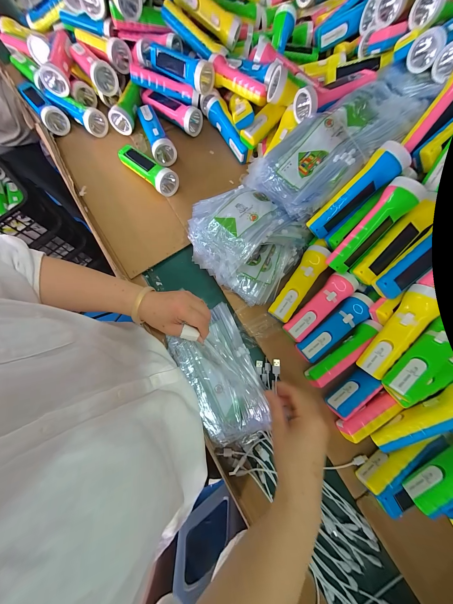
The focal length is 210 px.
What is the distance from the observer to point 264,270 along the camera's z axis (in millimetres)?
406

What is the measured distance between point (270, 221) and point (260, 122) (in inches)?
9.19

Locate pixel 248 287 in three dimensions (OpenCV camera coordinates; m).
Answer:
(0.043, -0.029, 0.408)

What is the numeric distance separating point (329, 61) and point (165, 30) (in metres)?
0.406

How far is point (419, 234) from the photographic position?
341 mm

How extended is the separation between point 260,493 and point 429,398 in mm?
318

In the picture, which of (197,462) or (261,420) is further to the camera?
(261,420)

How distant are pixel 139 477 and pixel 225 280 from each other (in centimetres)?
30.6

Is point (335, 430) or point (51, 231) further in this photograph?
point (51, 231)

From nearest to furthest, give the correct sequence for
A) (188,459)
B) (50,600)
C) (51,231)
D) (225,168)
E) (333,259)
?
1. (50,600)
2. (188,459)
3. (333,259)
4. (225,168)
5. (51,231)

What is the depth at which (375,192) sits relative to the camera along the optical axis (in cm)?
34.6

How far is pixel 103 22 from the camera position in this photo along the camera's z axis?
49.1 cm

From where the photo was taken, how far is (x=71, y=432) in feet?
0.605

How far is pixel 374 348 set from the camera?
1.129ft

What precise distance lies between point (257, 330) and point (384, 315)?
219 mm

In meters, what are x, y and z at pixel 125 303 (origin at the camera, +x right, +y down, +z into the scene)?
(-0.166, 0.002, 0.338)

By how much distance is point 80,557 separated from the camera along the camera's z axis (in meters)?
0.149

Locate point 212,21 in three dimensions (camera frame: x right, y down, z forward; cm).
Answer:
(-3.3, -67.8, 49.7)

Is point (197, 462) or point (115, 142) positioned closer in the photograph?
point (197, 462)

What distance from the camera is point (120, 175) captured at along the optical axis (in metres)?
0.507

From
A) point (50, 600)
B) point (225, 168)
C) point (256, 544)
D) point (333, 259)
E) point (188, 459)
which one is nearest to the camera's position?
point (50, 600)

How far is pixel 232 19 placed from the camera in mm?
483
